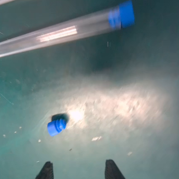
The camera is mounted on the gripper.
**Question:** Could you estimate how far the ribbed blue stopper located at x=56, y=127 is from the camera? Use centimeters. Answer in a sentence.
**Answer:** The ribbed blue stopper located at x=56, y=127 sits about 15.9 cm away.

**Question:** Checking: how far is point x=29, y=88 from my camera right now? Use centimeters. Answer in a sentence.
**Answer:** That's 16.6 cm.

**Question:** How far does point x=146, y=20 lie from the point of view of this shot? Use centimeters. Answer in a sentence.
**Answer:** Point x=146, y=20 sits about 13.3 cm away.

